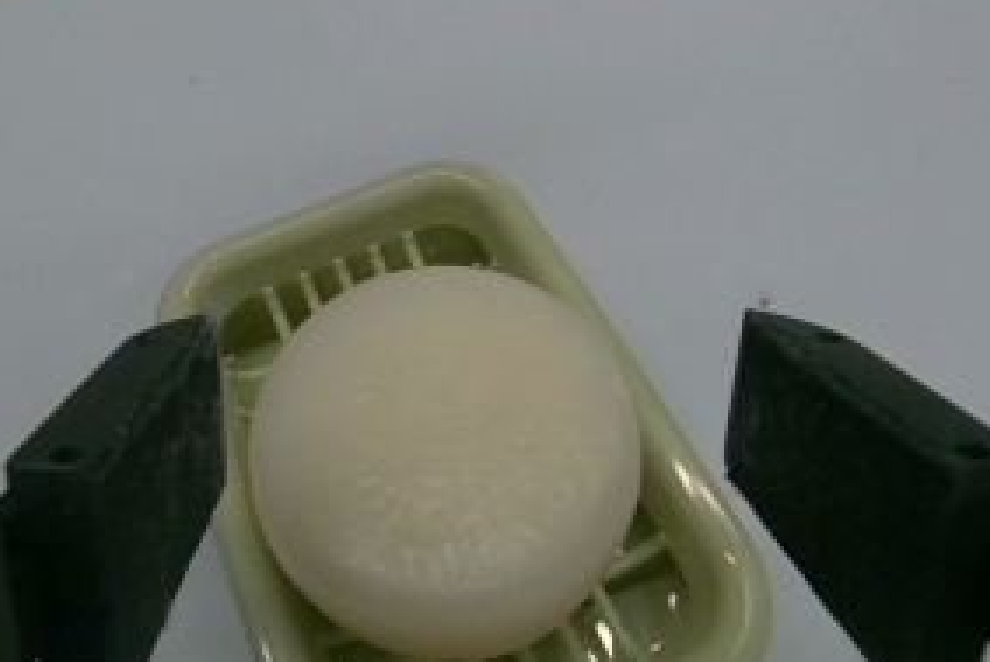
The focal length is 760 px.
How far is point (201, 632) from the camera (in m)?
0.159
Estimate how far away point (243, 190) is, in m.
0.218
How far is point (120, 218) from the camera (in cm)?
21.6
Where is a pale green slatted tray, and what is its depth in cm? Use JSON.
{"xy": [652, 653], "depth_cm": 13.1}
